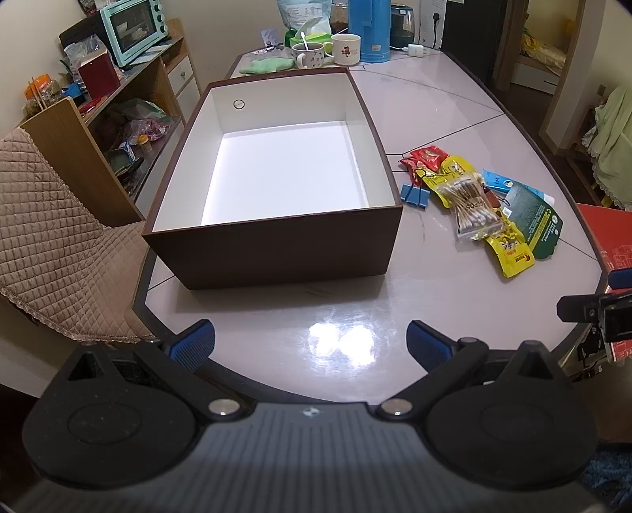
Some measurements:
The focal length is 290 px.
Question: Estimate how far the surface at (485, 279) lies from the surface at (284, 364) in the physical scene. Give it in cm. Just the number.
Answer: 26.8

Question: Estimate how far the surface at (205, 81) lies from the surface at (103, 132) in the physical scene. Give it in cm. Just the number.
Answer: 62.7

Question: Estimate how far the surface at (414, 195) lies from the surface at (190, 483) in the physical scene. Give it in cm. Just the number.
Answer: 41.2

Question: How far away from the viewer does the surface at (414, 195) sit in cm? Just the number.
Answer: 39.3

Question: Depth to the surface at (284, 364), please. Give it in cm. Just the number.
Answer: 29.3

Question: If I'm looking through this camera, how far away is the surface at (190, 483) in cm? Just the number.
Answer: 3.6

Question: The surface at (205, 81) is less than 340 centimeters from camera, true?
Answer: Yes

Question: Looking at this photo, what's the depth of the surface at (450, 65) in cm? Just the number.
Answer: 73.1

